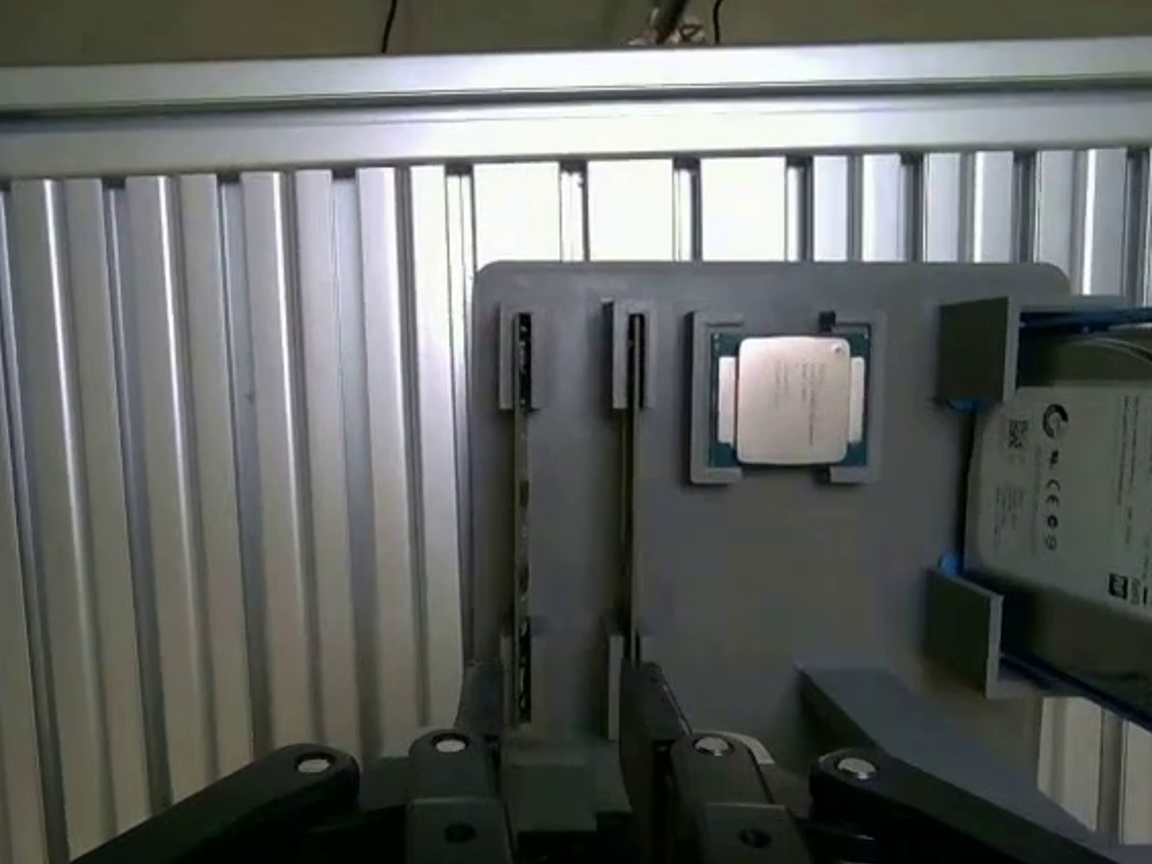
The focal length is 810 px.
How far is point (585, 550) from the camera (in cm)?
28.3
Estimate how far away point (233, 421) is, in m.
0.288
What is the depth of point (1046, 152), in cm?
28.1
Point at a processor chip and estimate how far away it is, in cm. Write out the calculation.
Position in the image: (795, 378)
Edge pixels: (797, 338), (797, 464)
Apparent span = 464 - 338 = 126 px
Real span ≈ 4.2 cm
Depth = focal length * real span / apparent span = 810 * 4.2 / 126 = 27.0 cm
